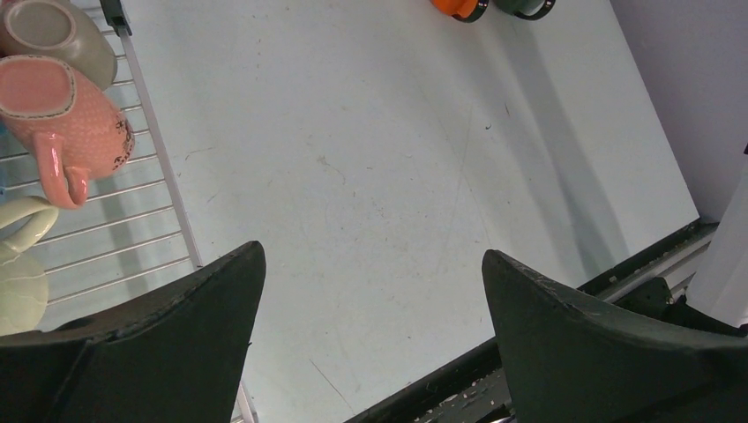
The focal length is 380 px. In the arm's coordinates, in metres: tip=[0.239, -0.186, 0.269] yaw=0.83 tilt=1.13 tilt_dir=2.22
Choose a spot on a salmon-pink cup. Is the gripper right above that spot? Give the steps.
Salmon-pink cup: at (63, 119)
Going straight down, the gripper lands at: (286, 281)
Offset right in the picture: about -0.159 m
Offset up in the picture: about 0.096 m
Picture right, in the arm's axes = (cos(yaw), sin(yaw)) = (cos(0.83), sin(0.83)) = (0.675, 0.738)
Picture up, in the arm's axes = (-sin(yaw), cos(yaw)) = (-0.738, 0.675)
Move = offset right * picture right + offset up * picture up = -0.159 * (0.675, 0.738) + 0.096 * (-0.738, 0.675) = (-0.178, -0.053) m
Goal = tip + move = (0.239, -0.186) + (-0.178, -0.053) = (0.061, -0.239) m
Length of the move = sqrt((-0.178)^2 + (-0.053)^2) = 0.186 m
Lined up (within 0.02 m)? 0.186 >= 0.02, so no
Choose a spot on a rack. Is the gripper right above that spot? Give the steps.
Rack: at (117, 248)
Going straight down, the gripper lands at: (286, 281)
Offset right in the picture: about -0.153 m
Offset up in the picture: about 0.028 m
Picture right, in the arm's axes = (cos(yaw), sin(yaw)) = (cos(0.83), sin(0.83)) = (0.675, 0.738)
Picture up, in the arm's axes = (-sin(yaw), cos(yaw)) = (-0.738, 0.675)
Move = offset right * picture right + offset up * picture up = -0.153 * (0.675, 0.738) + 0.028 * (-0.738, 0.675) = (-0.124, -0.094) m
Goal = tip + move = (0.239, -0.186) + (-0.124, -0.094) = (0.115, -0.280) m
Length of the move = sqrt((-0.124)^2 + (-0.094)^2) = 0.156 m
Lined up (within 0.02 m)? 0.156 >= 0.02, so no
